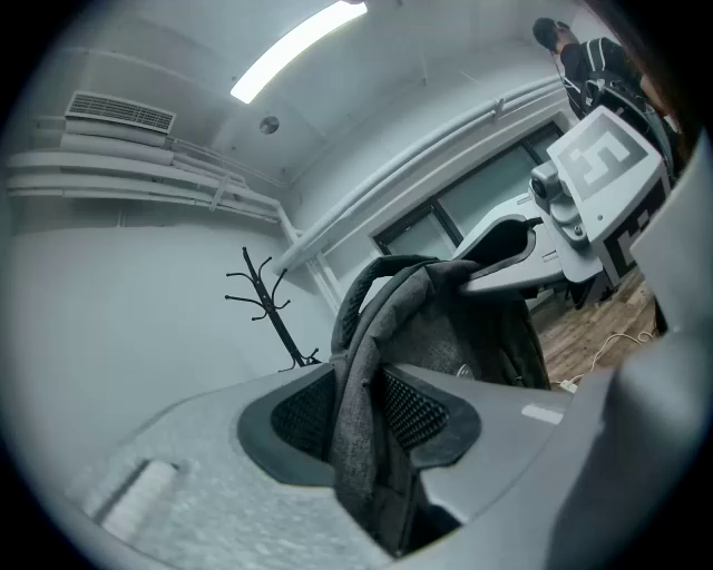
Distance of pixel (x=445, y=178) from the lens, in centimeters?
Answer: 164 cm.
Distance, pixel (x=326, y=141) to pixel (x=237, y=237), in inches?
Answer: 71 in.
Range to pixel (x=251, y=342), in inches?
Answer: 53 in.
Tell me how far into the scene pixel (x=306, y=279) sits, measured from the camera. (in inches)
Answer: 99 in.
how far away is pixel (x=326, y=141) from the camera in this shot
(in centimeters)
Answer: 196 cm.
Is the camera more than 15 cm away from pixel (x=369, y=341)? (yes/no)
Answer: No.
